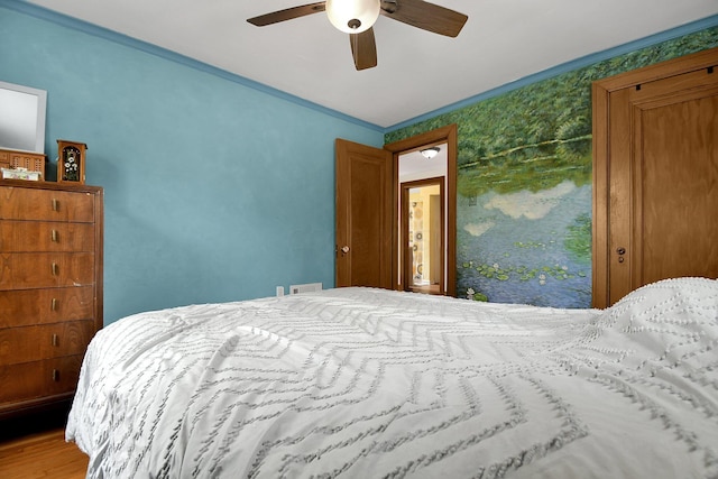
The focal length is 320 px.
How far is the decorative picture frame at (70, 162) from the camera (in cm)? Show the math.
Edges: (72, 141), (72, 183)
Actual size ≈ 26.5 cm
Apparent size = 183 - 141 = 42 px
Depth = focal length * actual size / apparent size = 320 * 26.5 / 42 = 201.9 cm
